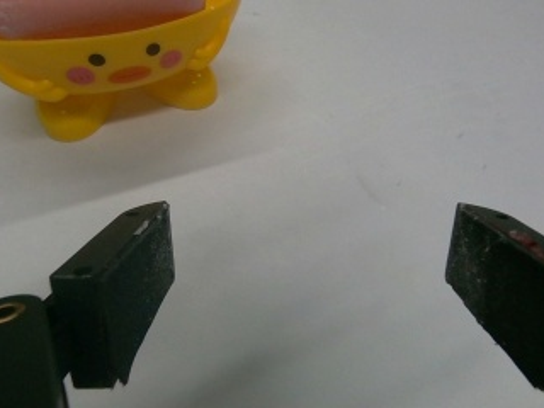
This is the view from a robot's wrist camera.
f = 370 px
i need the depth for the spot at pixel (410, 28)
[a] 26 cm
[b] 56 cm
[a]
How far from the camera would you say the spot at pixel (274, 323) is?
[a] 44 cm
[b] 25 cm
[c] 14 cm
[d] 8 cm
[c]
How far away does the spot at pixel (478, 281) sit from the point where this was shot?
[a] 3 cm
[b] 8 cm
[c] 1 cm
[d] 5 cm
[b]
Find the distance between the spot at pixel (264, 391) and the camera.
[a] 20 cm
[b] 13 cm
[b]
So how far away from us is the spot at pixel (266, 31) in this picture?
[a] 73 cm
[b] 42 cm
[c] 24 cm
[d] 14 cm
[c]
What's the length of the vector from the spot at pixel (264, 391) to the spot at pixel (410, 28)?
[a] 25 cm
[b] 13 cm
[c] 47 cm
[a]
